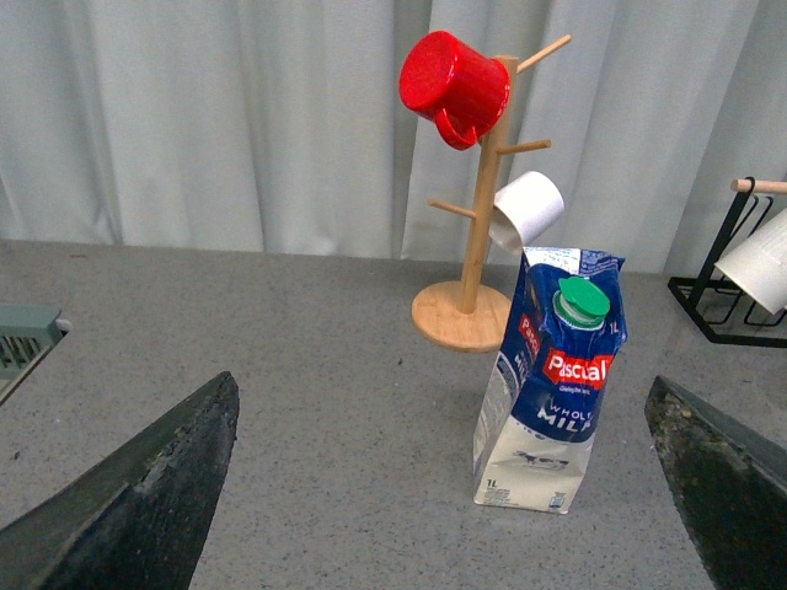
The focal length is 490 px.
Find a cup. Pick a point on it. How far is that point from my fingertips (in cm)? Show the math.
Where the fingertips would meet: at (442, 391), depth ≈ 10.2 cm
Cup: at (529, 203), depth ≈ 51.0 cm
Ahead = object depth - fingertip depth = 51.0 - 10.2 = 40.8 cm
Right of the fingertips ≈ 13.2 cm
Down from the fingertips ≈ -12.1 cm
Total distance = √(ahead² + right² + down²) = √(40.8² + 13.2² + (-12.1)²) = 44.6 cm
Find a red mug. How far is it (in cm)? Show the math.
Pixel: (451, 85)
Opposite edges: (412, 48), (496, 122)
Span in pixels = √((496 - 412)² + (122 - 48)²) = 112 px
Actual span ≈ 9.4 cm
Depth = focal length × actual span / span in pixels = 490 × 9.4 / 112 = 41.1 cm
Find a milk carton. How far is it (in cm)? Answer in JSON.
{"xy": [563, 338], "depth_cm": 28.6}
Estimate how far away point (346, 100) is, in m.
0.585
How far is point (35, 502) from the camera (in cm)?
36.7
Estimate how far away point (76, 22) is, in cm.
55.4
